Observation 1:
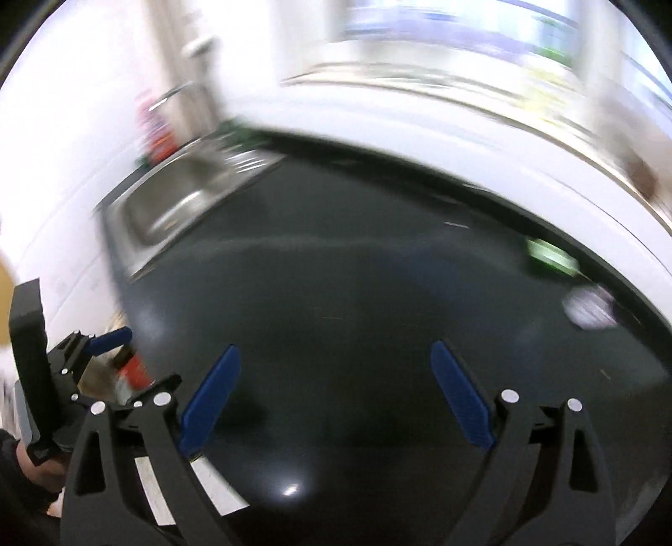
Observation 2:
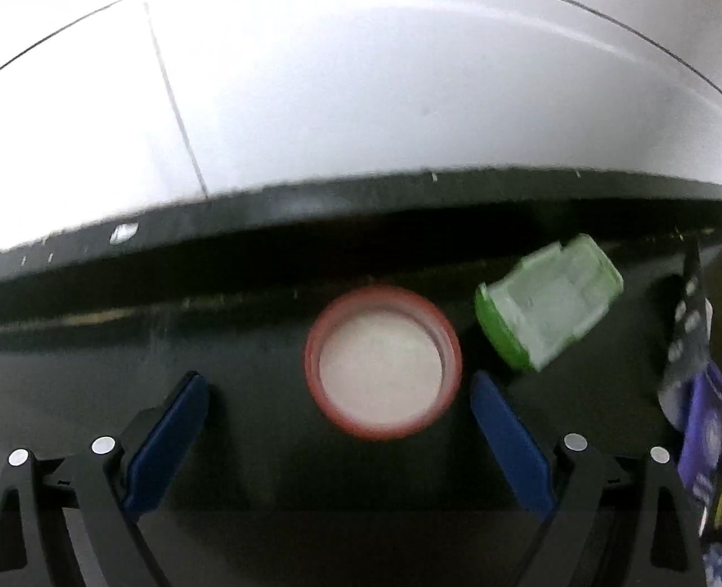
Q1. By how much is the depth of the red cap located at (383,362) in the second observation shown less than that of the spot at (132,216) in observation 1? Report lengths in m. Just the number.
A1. 0.501

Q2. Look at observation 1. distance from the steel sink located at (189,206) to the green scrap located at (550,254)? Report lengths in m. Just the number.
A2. 0.967

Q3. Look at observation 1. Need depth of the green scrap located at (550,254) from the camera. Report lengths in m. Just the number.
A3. 0.281

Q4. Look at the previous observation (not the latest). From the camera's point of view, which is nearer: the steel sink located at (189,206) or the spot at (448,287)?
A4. spot at (448,287)

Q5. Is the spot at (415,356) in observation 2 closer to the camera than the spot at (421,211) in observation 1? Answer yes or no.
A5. Yes.

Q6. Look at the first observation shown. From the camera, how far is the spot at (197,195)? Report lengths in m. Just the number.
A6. 0.767

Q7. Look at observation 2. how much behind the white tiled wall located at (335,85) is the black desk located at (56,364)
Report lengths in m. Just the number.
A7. 0.023

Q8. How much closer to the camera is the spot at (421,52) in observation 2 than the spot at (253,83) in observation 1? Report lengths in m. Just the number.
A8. 0.383

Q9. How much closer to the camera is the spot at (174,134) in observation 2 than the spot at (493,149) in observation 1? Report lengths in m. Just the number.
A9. 0.201

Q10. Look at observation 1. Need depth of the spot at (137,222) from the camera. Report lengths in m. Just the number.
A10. 0.644

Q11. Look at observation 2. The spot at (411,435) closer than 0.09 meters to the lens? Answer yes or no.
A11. No.

